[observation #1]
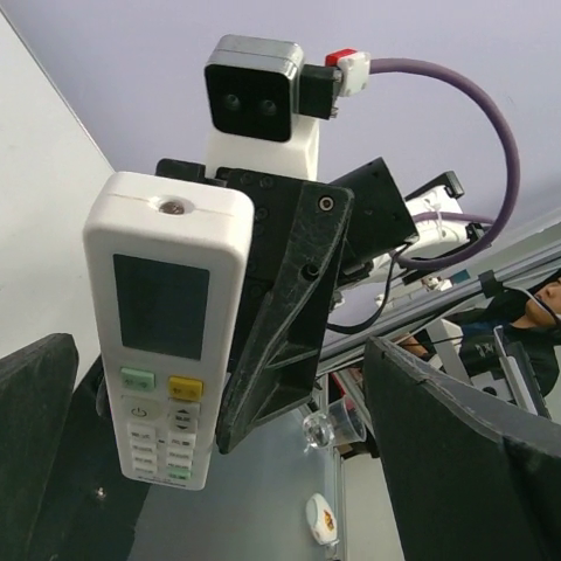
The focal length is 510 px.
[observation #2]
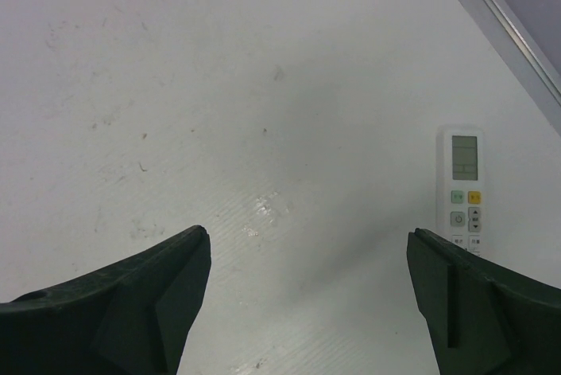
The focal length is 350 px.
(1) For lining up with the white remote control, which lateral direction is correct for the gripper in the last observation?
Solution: right
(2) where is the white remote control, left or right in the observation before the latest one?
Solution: left
